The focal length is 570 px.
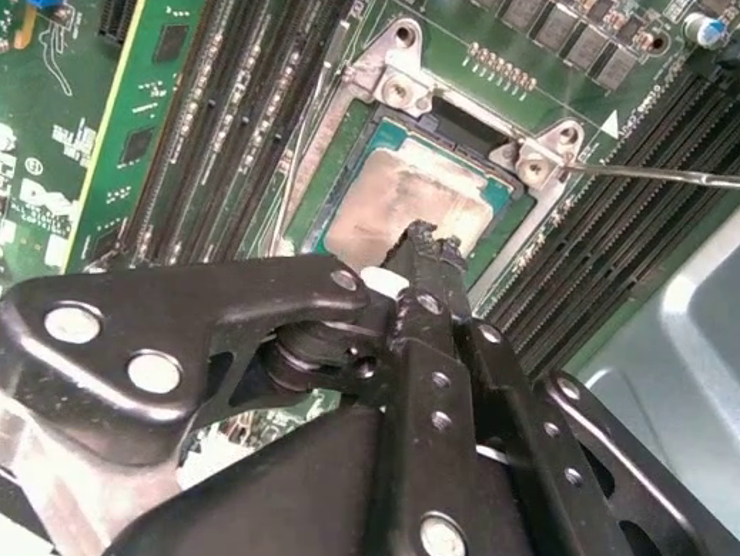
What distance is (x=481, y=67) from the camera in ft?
0.52

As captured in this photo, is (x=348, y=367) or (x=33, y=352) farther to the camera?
(x=348, y=367)

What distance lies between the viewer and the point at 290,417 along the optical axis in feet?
0.76

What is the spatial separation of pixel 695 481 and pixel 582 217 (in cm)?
8.3

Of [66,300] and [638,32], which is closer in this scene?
[66,300]

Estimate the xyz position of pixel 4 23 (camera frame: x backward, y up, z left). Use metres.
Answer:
(-0.138, 0.061, 0.087)

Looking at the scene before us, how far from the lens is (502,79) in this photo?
0.525 feet

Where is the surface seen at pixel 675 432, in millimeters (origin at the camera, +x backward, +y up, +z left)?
(-165, -47, -92)

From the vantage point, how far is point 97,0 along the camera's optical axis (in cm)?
15.4

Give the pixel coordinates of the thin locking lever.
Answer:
[685,177]

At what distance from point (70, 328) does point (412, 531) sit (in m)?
0.05

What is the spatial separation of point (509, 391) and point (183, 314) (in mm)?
56

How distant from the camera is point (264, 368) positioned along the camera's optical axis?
0.11 m

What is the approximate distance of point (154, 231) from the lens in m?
0.19

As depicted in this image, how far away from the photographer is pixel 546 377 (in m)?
0.12

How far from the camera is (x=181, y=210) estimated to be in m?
0.18

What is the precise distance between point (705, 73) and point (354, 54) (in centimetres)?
9.3

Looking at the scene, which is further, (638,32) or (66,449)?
(638,32)
